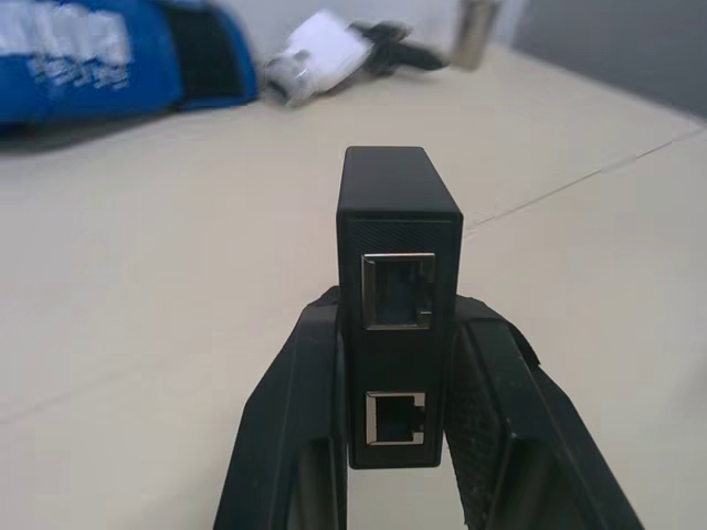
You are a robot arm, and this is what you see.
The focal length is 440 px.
> Give a pixel on a small black box, and its distance along the optical axis in mm.
(396, 287), 72 millimeters
> Depth estimate for the spot at (257, 407), please.
Approx. 62 millimeters
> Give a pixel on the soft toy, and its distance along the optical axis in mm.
I don't see the soft toy anywhere in the frame.
